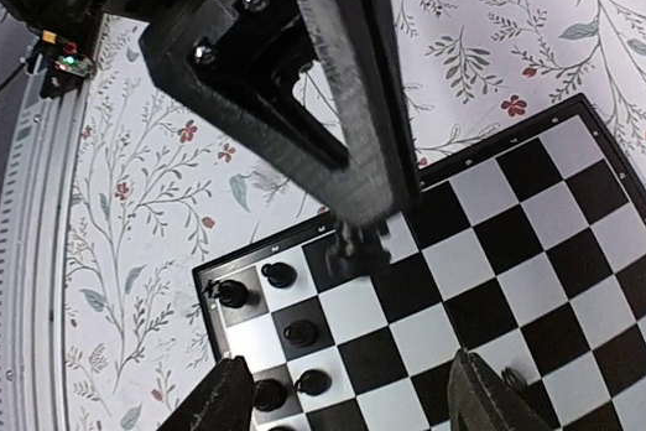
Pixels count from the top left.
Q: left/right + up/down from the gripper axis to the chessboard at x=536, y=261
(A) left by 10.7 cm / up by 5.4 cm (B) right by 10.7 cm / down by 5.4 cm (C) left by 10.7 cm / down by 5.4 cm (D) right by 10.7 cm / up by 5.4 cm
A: (B) right by 10.7 cm / down by 5.4 cm
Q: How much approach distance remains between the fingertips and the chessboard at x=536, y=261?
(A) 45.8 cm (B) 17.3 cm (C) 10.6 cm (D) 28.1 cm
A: (C) 10.6 cm
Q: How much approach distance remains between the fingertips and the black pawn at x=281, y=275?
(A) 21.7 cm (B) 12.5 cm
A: (B) 12.5 cm
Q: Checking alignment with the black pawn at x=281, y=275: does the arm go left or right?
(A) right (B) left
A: (B) left
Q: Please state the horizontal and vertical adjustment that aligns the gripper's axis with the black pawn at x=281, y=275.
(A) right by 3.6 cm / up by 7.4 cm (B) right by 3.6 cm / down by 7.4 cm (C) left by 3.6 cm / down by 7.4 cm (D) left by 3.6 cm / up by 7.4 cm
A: (C) left by 3.6 cm / down by 7.4 cm
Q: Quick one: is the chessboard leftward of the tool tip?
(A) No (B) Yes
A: (A) No
